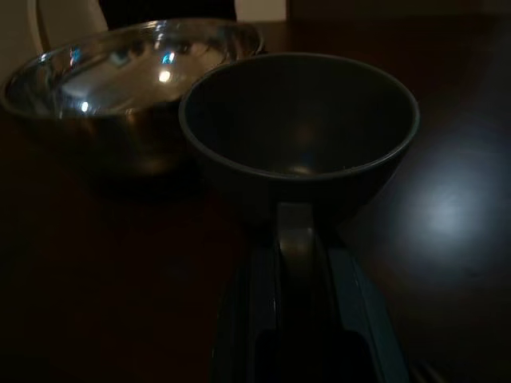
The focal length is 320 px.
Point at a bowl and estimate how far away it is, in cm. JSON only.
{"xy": [299, 120], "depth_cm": 18.2}
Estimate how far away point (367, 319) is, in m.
0.07
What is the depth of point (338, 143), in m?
0.18
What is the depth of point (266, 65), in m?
0.17
